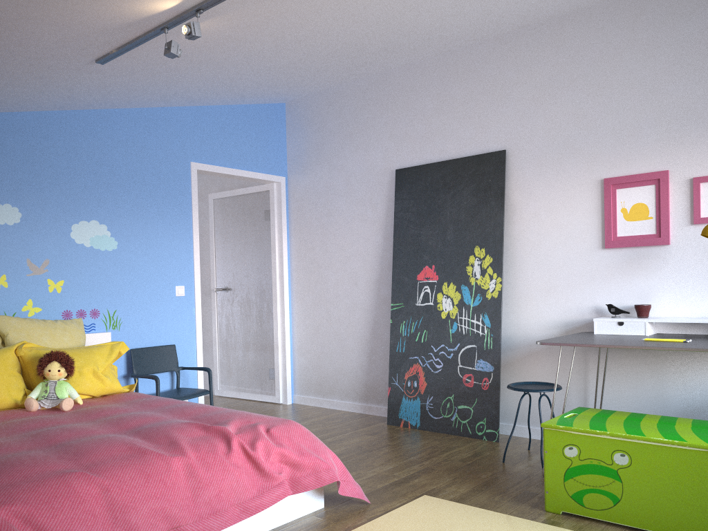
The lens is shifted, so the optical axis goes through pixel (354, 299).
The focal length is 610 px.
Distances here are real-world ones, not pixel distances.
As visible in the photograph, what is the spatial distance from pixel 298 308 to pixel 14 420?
2992 mm

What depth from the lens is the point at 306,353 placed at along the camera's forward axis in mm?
5664

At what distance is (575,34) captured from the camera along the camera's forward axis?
3.96m

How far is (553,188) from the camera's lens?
409 cm

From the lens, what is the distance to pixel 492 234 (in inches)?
169

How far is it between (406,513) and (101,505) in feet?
4.52

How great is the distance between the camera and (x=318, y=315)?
5.55 metres

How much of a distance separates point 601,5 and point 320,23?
1925 mm

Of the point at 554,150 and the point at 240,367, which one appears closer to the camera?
the point at 554,150

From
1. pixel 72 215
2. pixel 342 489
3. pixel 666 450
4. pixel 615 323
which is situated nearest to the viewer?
pixel 666 450

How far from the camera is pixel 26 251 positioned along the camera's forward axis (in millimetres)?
3993

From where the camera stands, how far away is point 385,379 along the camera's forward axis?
5071mm

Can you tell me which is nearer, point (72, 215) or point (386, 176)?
point (72, 215)

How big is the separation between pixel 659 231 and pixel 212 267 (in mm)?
4181

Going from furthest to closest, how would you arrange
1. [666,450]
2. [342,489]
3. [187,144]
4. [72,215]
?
[187,144], [72,215], [342,489], [666,450]

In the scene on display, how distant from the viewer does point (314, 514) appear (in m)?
2.93

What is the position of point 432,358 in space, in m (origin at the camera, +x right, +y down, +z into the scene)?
(0.58, 0.44, 4.55)

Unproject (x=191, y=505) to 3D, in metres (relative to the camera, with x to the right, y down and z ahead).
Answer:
(-0.63, 0.80, 2.39)

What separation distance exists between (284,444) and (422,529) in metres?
0.71

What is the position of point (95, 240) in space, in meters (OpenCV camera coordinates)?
(-1.83, -0.41, 4.35)

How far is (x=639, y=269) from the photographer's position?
12.3ft

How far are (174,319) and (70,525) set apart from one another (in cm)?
289
